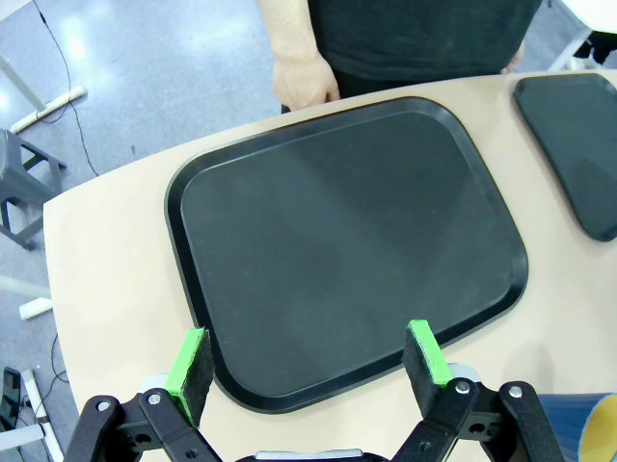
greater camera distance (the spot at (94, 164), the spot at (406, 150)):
The spot at (94, 164)
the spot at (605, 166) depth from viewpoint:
15.6 inches
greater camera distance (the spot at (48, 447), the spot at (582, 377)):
The spot at (48, 447)
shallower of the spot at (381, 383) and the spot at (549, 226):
The spot at (381, 383)
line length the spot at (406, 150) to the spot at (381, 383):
9.7 inches
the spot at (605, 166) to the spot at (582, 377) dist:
12.8 inches
